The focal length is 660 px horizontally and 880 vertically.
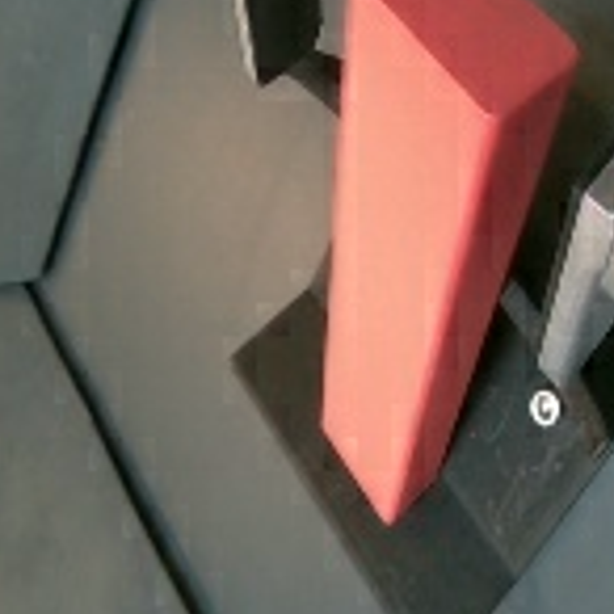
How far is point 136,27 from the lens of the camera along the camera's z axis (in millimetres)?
348

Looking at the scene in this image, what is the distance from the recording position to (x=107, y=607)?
1.127 feet

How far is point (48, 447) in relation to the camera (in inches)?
14.91

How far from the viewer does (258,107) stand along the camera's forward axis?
29.8cm

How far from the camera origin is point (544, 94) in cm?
11.6

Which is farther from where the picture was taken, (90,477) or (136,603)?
(90,477)

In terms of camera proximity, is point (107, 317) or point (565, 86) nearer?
point (565, 86)

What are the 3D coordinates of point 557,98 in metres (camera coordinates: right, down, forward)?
(0.048, -0.030, 0.121)

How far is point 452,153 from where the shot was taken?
0.122 m

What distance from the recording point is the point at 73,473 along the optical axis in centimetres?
37.2

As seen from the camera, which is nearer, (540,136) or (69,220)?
(540,136)

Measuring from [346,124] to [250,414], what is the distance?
182mm

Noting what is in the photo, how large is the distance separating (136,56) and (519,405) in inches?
9.42

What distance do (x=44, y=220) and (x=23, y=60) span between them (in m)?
0.071

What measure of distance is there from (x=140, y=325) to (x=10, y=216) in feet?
0.328

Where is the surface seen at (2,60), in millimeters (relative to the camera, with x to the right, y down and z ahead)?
(-157, -96, 357)

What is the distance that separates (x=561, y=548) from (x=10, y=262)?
0.333 m

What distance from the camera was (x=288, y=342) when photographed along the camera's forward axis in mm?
268

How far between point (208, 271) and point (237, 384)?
0.044 meters

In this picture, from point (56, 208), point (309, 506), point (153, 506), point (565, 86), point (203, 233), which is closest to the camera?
point (565, 86)

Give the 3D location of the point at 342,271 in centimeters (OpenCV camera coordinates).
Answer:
(1.0, -0.8, 18.4)

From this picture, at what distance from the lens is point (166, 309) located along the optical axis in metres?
0.347

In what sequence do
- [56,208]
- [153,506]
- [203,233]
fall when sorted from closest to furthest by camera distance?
[203,233], [153,506], [56,208]
